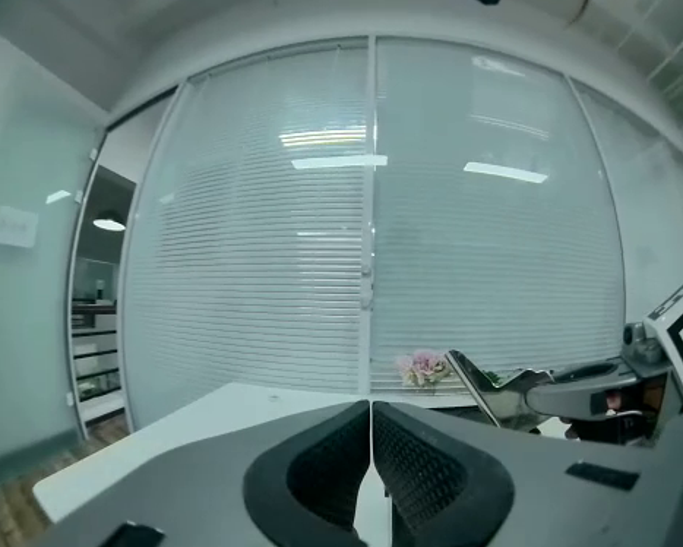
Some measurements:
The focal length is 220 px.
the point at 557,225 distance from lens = 57.6 centimetres
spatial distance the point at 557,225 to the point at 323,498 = 96.6 centimetres
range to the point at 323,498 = 5.6 centimetres
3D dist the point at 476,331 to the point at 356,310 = 37.2 centimetres
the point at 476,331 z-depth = 57.8 centimetres
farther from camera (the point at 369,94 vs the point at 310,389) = The point at 369,94
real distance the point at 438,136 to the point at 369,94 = 33.2 centimetres
